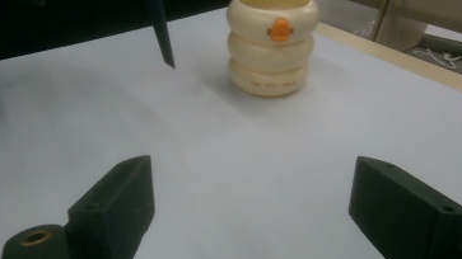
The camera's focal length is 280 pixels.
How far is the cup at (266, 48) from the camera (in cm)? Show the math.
True span ≈ 9.6 cm
Edge pixels: (228, 48), (312, 48)
Apparent span = 312 - 228 = 84 px
Distance = focal length * true span / apparent span = 280 * 9.6 / 84 = 32.0 cm
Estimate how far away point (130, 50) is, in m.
0.44
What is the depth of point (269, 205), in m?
0.23
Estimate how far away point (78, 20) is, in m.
0.51
